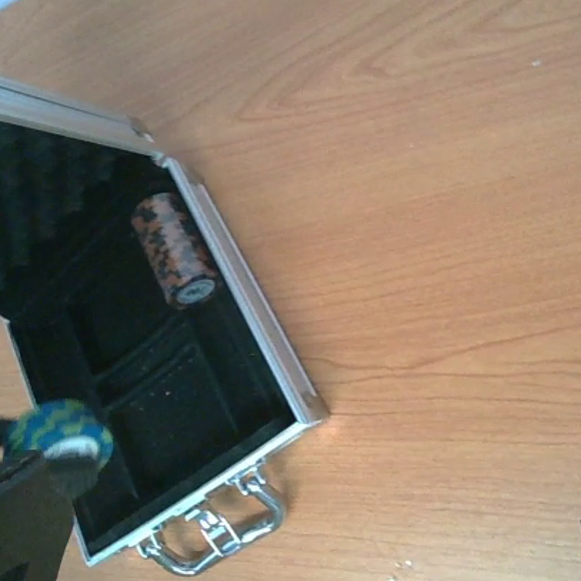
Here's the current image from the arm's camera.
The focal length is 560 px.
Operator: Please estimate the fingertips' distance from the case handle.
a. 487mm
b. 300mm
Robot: b. 300mm
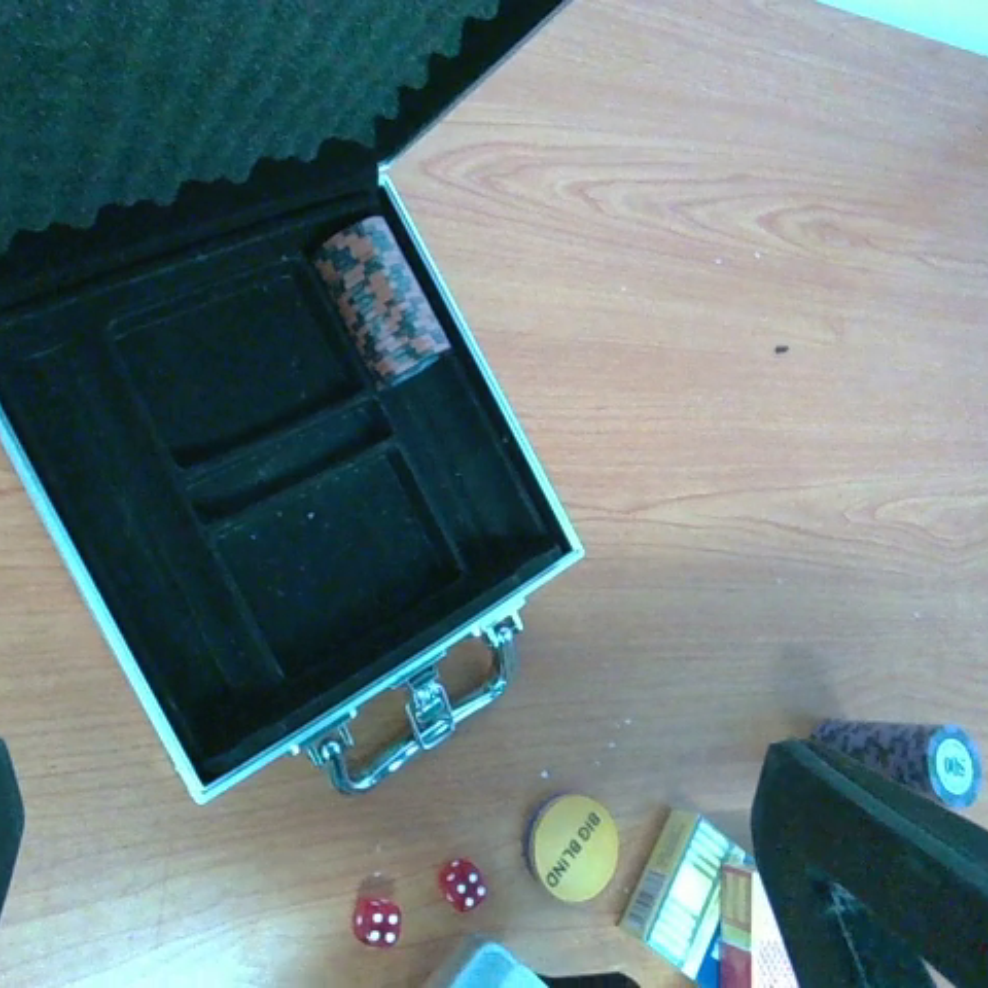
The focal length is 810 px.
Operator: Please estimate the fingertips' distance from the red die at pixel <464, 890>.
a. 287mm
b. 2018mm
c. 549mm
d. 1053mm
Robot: a. 287mm
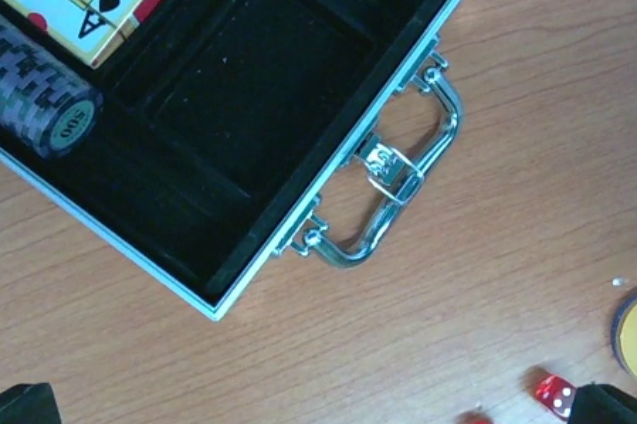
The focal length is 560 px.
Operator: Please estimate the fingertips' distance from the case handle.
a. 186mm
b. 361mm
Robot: a. 186mm
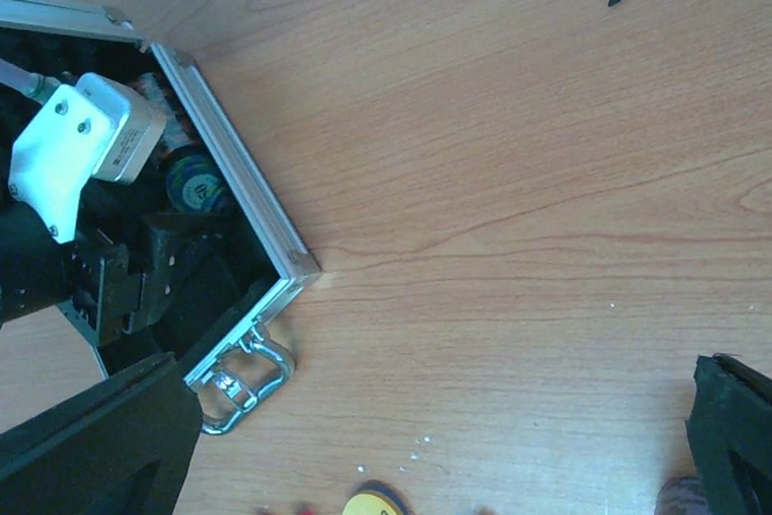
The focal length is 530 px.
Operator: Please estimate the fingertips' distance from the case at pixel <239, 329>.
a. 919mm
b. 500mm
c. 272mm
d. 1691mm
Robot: c. 272mm
